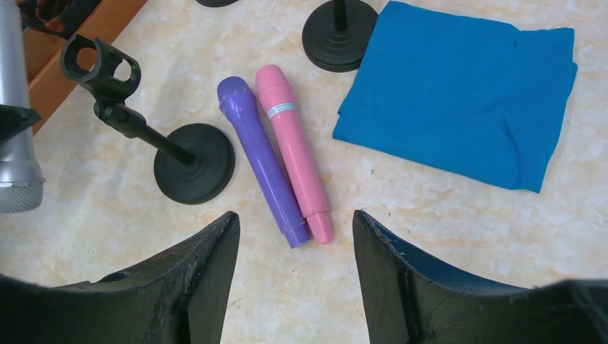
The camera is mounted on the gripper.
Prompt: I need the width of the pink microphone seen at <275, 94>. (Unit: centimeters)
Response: about 3.3 centimeters

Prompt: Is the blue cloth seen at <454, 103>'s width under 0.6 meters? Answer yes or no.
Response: yes

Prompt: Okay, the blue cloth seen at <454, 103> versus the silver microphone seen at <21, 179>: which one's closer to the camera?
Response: the silver microphone

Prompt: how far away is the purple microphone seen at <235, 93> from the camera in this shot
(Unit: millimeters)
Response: about 388 millimeters

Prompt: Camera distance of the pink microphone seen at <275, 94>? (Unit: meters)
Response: about 0.386 meters

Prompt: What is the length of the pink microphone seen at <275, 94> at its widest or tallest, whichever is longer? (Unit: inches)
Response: about 9.2 inches

